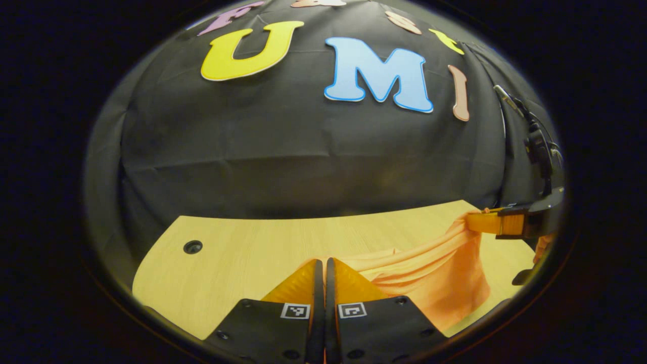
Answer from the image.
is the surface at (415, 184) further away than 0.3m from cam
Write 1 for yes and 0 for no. 1
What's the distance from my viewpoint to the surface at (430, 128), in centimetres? 41.8cm.
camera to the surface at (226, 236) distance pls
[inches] 12.9in.
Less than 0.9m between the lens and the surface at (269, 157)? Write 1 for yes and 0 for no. 1
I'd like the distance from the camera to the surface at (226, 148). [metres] 0.385m.
